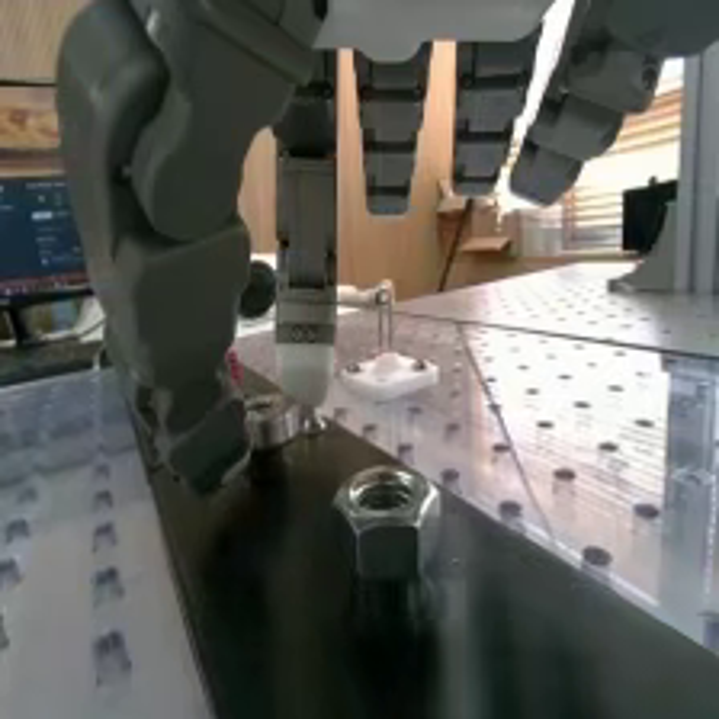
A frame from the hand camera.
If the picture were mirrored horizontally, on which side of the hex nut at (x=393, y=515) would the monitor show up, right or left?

Right

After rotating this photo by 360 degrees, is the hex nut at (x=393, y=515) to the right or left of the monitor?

Right

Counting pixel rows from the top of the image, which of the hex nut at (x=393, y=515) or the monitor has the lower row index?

The monitor

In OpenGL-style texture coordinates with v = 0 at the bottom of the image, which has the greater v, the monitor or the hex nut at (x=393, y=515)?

The monitor

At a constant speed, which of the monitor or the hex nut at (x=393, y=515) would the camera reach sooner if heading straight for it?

The hex nut

